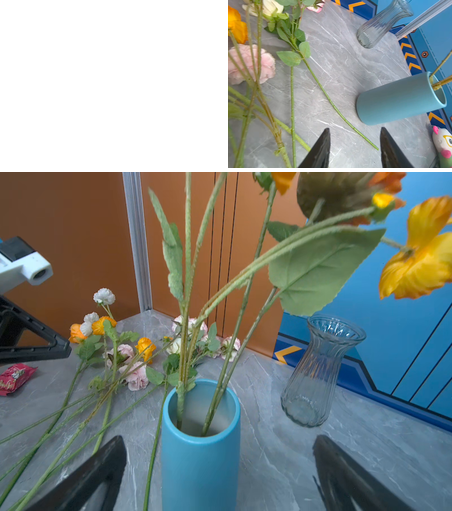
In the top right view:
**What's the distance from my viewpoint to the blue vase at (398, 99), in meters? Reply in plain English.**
Measured from the camera, the blue vase at (398, 99) is 0.249 meters away.

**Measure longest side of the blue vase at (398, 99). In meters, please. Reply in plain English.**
The physical length of the blue vase at (398, 99) comes to roughly 0.223 meters.

